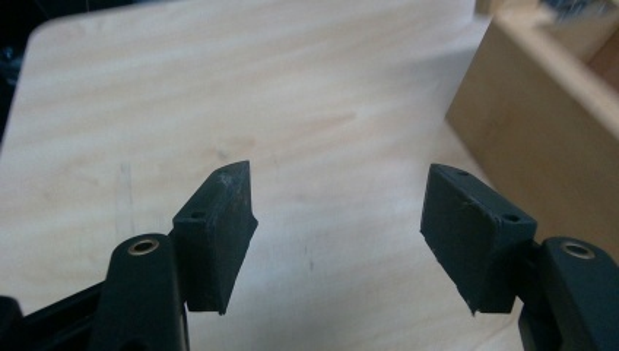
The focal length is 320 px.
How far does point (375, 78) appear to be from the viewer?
0.784 feet

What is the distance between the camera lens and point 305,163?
0.657 feet

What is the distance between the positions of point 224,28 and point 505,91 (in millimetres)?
229

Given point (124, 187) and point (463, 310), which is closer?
point (463, 310)

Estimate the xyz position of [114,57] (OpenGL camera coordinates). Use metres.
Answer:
(-0.163, 0.099, -0.263)

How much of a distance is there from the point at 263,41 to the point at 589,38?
0.217 metres

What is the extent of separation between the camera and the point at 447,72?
0.241 metres

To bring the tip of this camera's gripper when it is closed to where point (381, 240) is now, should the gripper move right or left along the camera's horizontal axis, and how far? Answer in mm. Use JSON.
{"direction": "right", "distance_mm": 30}

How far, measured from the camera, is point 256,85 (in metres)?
0.239

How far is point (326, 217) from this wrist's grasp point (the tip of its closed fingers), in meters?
0.069

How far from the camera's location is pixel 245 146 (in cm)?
20.8

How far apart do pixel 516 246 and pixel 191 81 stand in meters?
0.238

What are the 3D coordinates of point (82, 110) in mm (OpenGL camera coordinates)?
(-168, 48, -232)

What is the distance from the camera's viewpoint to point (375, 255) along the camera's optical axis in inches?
6.61

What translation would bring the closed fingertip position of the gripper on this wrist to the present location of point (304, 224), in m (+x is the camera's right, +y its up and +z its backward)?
(-0.013, -0.020, -0.065)

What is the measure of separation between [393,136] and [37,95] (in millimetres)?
270

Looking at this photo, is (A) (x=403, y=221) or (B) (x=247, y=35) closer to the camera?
(A) (x=403, y=221)

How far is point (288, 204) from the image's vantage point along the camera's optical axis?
0.185 metres

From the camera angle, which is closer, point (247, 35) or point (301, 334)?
point (301, 334)

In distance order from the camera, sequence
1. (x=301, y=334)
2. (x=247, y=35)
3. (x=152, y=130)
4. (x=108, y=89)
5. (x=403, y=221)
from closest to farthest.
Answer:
(x=301, y=334), (x=403, y=221), (x=152, y=130), (x=108, y=89), (x=247, y=35)

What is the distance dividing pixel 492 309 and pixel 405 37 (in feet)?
0.800

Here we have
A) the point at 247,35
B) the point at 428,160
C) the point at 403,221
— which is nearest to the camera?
the point at 403,221

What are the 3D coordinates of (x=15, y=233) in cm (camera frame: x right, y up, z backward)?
(-17.1, -3.3, -18.2)

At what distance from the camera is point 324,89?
0.769 ft

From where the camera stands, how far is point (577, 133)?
130 millimetres

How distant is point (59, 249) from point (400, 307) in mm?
187

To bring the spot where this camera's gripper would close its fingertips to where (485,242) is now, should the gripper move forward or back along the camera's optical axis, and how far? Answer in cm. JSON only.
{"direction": "back", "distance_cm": 4.0}
